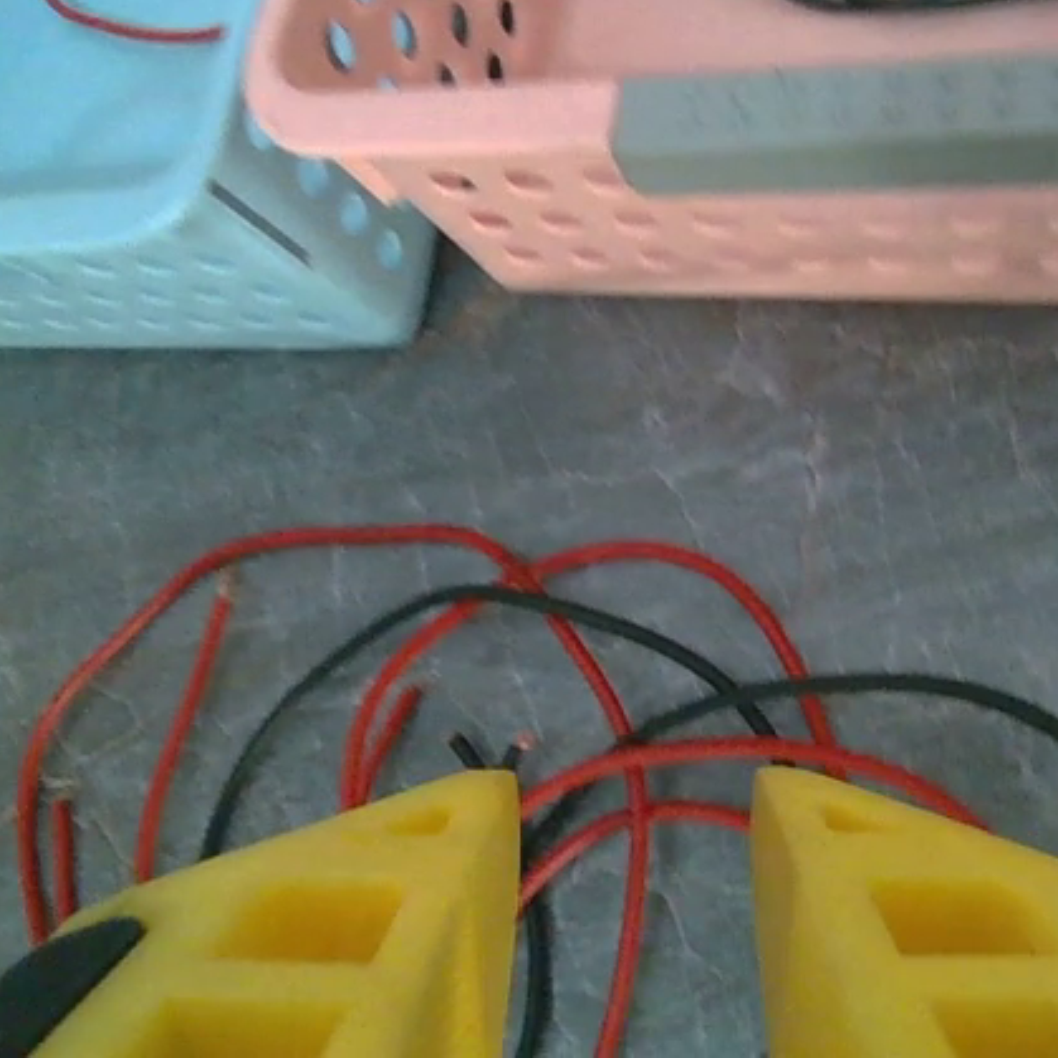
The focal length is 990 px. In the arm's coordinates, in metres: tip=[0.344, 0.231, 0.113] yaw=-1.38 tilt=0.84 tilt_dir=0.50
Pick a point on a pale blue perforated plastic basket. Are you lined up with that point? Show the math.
Pale blue perforated plastic basket: pixel (132, 231)
Where the gripper would land if lowered straight down: (808, 802)
Error right in the image: about -0.084 m
Error up in the image: about 0.085 m
Image right, in the arm's axes = (cos(yaw), sin(yaw)) = (cos(-1.38), sin(-1.38)) = (0.190, -0.982)
Image up, in the arm's axes = (-sin(yaw), cos(yaw)) = (0.982, 0.190)
Move = error right * image right + error up * image up = -0.084 * (0.190, -0.982) + 0.085 * (0.982, 0.190) = (0.068, 0.099) m
Target = tip + move = (0.344, 0.231) + (0.068, 0.099) = (0.412, 0.330) m
Distance to move = sqrt(0.068^2 + 0.099^2) = 0.120 m
Lined up (within 0.02 m)? 0.120 >= 0.02, so no
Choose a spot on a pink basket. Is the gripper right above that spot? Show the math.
Pink basket: pixel (475, 3)
Where the gripper would land if lowered straight down: (808, 802)
Error right in the image: about -0.053 m
Error up in the image: about 0.161 m
Image right, in the arm's axes = (cos(yaw), sin(yaw)) = (cos(-1.38), sin(-1.38)) = (0.190, -0.982)
Image up, in the arm's axes = (-sin(yaw), cos(yaw)) = (0.982, 0.190)
Move = error right * image right + error up * image up = -0.053 * (0.190, -0.982) + 0.161 * (0.982, 0.190) = (0.148, 0.083) m
Target = tip + move = (0.344, 0.231) + (0.148, 0.083) = (0.492, 0.314) m
Distance to move = sqrt(0.148^2 + 0.083^2) = 0.170 m
Lined up (within 0.02 m)? 0.170 >= 0.02, so no
